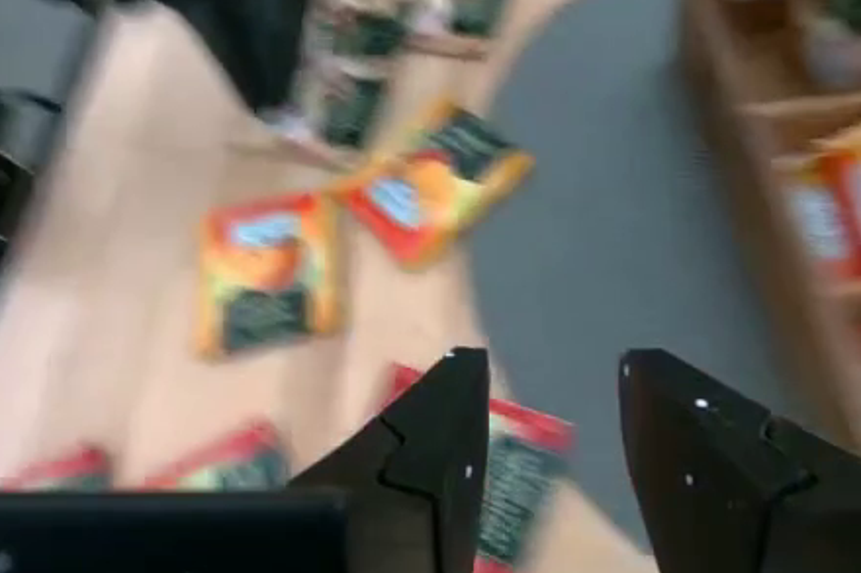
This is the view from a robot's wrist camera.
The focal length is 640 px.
| breadth of the orange-yellow tea sachet @ x=421, y=192 | 0.08 m |
| distance from camera to the orange-yellow tea sachet @ x=421, y=192 | 0.30 m |
